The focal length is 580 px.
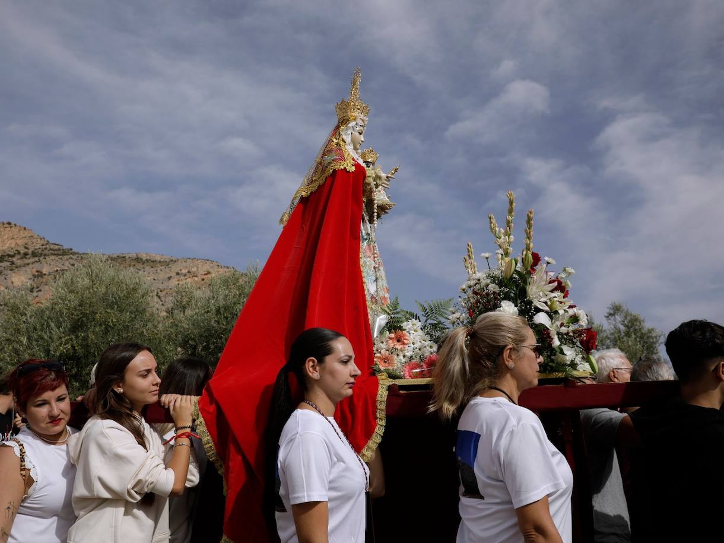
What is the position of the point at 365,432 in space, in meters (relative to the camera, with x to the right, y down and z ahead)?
(0.02, 0.85, 3.08)

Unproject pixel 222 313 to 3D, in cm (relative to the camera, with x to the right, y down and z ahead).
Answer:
(-504, 150, 2103)

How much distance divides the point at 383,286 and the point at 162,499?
256cm

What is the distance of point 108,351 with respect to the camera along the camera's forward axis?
10.4 feet

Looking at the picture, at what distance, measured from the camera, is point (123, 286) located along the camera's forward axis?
19.7m

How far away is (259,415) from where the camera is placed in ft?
10.4

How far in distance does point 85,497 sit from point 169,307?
2187cm

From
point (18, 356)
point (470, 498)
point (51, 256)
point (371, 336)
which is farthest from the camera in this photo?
point (51, 256)

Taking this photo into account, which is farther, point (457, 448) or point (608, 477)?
point (608, 477)

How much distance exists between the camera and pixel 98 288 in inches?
756

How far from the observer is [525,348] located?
8.77ft

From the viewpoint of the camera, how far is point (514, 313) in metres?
3.30

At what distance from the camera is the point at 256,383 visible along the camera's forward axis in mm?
3299

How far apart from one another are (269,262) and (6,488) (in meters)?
2.02

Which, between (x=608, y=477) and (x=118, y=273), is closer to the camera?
(x=608, y=477)

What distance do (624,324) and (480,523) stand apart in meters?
29.5

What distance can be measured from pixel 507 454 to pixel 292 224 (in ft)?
8.41

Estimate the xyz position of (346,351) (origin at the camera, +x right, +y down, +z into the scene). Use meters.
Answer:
(-0.07, 0.38, 2.81)

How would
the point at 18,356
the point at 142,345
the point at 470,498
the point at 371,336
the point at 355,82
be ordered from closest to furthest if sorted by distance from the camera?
the point at 470,498
the point at 142,345
the point at 371,336
the point at 355,82
the point at 18,356

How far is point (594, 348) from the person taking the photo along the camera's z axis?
11.9ft

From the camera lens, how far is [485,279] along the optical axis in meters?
3.73

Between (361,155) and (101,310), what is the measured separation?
16.2 meters
